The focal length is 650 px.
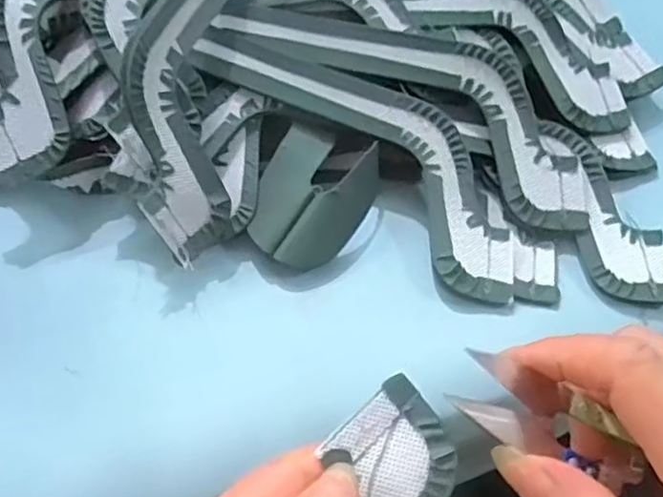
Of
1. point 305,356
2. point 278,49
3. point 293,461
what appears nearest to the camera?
point 293,461

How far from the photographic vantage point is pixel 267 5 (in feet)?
1.107

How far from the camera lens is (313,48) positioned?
0.336m

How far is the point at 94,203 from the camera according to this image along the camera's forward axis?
1.090ft

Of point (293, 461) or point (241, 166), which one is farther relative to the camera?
point (241, 166)

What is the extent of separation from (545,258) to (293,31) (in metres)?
0.172

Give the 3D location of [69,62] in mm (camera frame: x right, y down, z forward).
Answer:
(-129, -92, 321)

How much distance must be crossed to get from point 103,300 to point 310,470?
0.516 feet

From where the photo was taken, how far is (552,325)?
31.1cm

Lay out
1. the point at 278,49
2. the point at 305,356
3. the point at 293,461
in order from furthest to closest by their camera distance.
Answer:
1. the point at 278,49
2. the point at 305,356
3. the point at 293,461

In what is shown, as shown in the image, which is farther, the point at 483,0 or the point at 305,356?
the point at 483,0

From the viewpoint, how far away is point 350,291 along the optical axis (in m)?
0.316

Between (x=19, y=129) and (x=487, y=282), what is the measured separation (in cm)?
23.2

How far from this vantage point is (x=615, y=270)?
0.317 metres

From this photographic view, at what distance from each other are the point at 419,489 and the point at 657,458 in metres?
0.068

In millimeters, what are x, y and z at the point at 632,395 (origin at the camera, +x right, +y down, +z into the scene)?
(85, 42, 185)

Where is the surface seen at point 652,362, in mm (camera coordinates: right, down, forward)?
(90, 32, 184)

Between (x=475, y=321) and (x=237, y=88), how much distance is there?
0.542 ft

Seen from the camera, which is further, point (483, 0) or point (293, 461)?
point (483, 0)

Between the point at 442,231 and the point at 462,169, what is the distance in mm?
32

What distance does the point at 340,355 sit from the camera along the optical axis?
30.2 cm

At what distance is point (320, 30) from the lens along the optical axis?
0.338m

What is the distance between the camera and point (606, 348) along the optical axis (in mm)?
192
